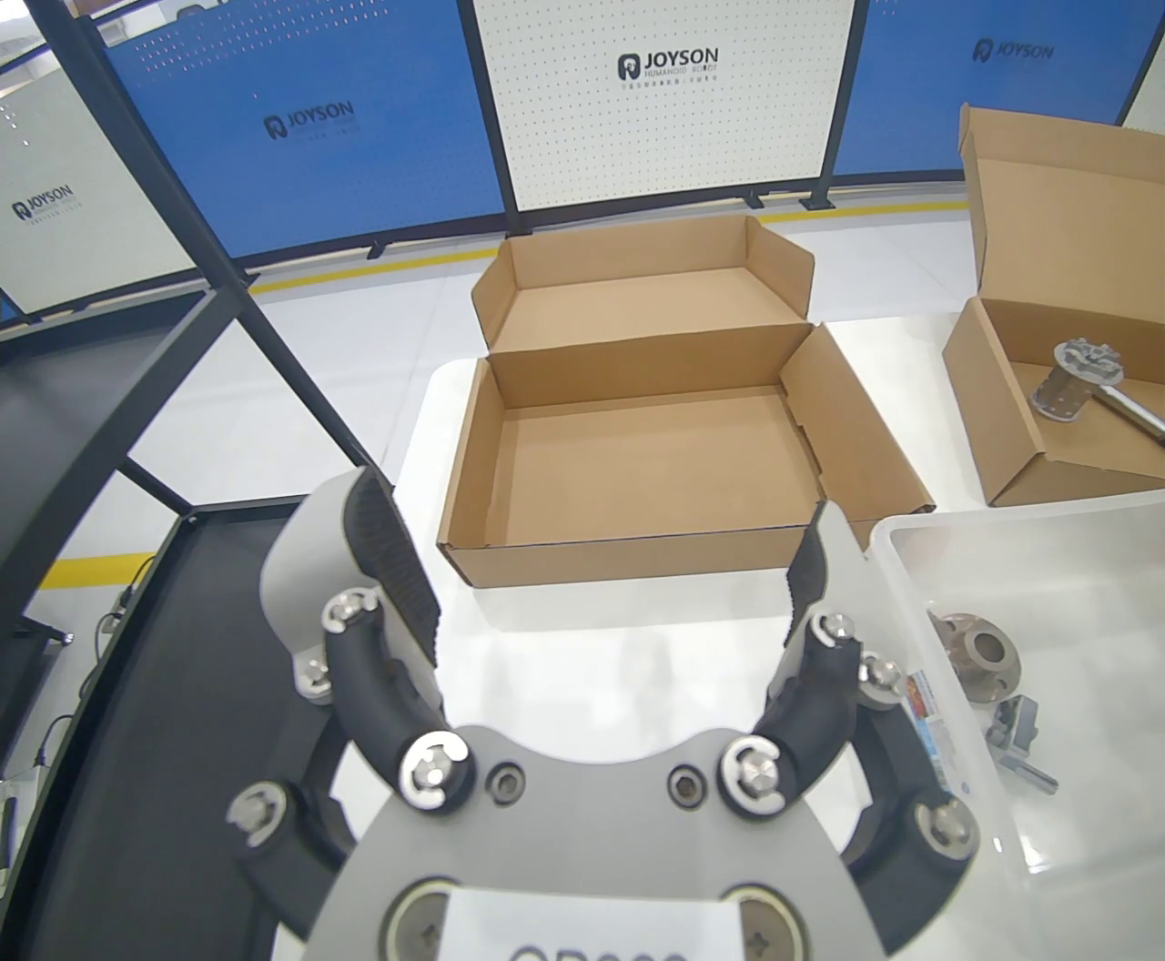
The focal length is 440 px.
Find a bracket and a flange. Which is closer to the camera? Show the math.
Bracket: at (1019, 728), depth ~ 23.1 cm
Flange: at (977, 652), depth ~ 25.6 cm
Depths: 23.1 < 25.6
Closer to the camera: bracket
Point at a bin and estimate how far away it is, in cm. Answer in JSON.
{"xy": [909, 535], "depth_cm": 24.5}
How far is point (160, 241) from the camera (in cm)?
177.3
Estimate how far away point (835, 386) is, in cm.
36.5
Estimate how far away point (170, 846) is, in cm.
40.2
